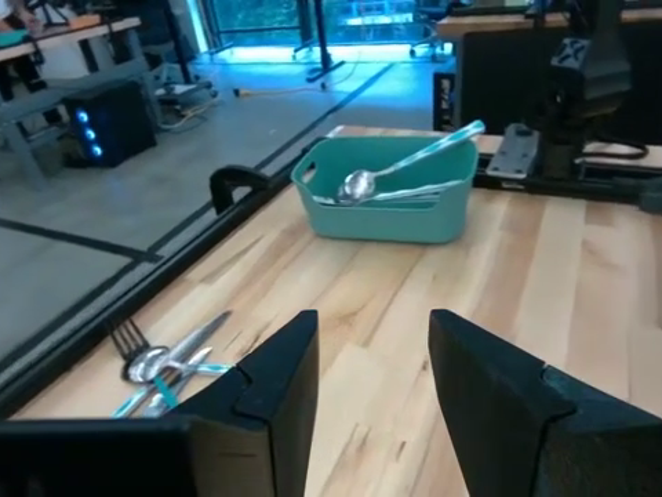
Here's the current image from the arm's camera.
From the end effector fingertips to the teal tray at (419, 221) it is 38 centimetres.
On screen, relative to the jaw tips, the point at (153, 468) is lower.
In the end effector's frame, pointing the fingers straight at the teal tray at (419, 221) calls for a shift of 8 centimetres right and 8 centimetres down.
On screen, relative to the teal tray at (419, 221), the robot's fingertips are lower.
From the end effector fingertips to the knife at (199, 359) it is 33 centimetres.
